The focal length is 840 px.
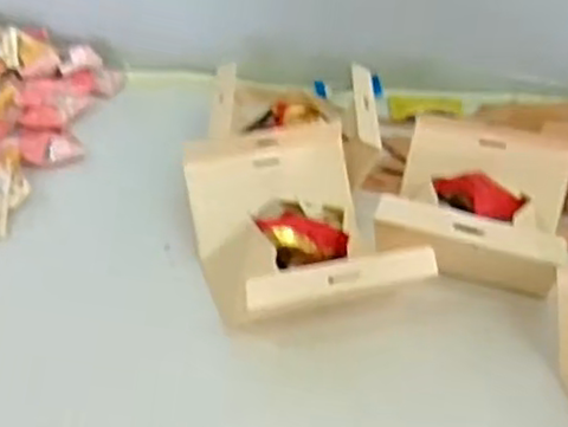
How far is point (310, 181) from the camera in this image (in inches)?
25.23

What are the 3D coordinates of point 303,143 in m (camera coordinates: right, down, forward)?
(0.015, -0.054, 0.646)

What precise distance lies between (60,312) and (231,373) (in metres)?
0.127

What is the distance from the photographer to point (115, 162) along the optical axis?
722 millimetres

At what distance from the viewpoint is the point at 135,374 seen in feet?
1.781

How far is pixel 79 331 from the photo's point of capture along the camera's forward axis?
56.6cm

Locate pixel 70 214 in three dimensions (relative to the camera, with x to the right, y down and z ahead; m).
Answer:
(-0.168, 0.001, 0.662)

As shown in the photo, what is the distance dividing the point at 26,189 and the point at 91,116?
0.131m

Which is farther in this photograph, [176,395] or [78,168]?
[78,168]

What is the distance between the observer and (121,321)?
583 mm

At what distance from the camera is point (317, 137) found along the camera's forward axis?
0.649m

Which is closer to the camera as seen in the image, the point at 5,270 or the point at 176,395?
the point at 176,395

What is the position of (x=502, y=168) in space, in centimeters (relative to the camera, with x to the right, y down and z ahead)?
(17.3, -3.6, 66.0)

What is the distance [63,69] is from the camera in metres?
0.792

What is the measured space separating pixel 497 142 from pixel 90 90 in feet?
1.243

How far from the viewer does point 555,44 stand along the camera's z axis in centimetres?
113.3

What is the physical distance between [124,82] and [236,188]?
0.834ft

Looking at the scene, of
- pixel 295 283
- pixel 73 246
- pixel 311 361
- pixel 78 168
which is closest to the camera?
pixel 295 283

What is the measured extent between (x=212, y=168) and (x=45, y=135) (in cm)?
17.6

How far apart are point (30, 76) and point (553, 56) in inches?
27.80

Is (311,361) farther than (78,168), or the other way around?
(78,168)

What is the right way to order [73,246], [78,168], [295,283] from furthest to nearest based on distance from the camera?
1. [78,168]
2. [73,246]
3. [295,283]

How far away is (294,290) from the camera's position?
0.507 metres
